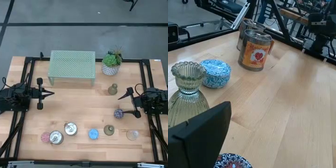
The alignment correction needed for the purple holder at (232, 160) in the gripper's frame is 5.5 centimeters to the left and 8.0 centimeters down.
Along where the gripper points, the separation between its tips and the purple holder at (232, 160) is 2.7 centimeters.
